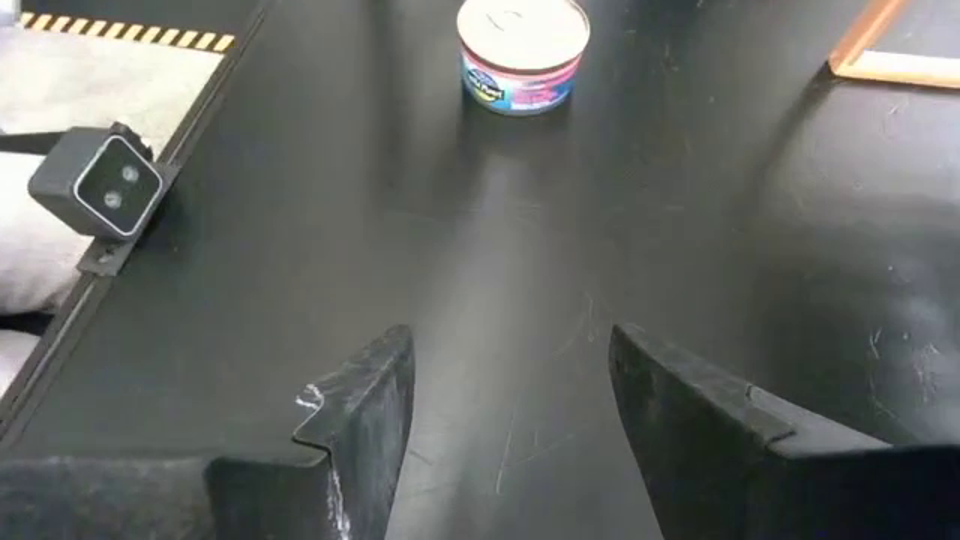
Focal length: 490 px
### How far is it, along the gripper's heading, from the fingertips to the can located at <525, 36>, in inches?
About 9.8 in

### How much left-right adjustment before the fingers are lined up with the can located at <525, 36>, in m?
Right by 0.020 m

